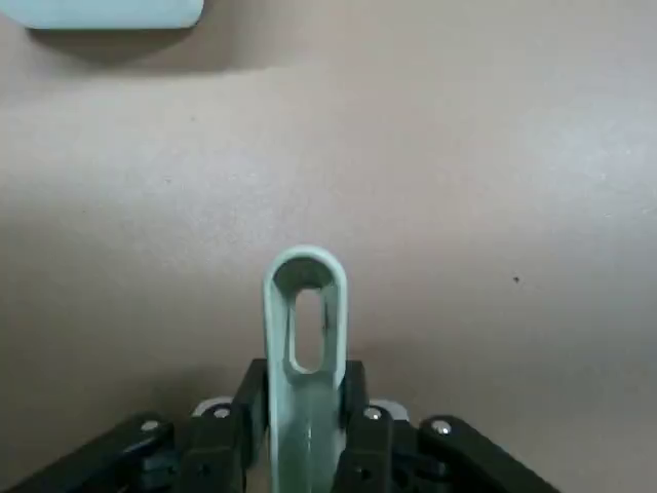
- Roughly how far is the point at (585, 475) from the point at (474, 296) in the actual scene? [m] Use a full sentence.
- The segment joining the point at (585, 475) and the point at (474, 296) has a length of 0.114 metres.
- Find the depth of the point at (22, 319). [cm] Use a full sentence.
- The point at (22, 319) has a depth from the camera of 24.4 centimetres.
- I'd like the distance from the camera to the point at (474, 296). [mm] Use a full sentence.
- The z-distance from the camera to the point at (474, 296) is 244 millimetres.
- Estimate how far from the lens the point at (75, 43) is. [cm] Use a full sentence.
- Along the camera's viewing axis, the point at (75, 43) is 28.6 centimetres out.
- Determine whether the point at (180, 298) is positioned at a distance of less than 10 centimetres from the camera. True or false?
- false
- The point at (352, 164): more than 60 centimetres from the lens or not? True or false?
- false
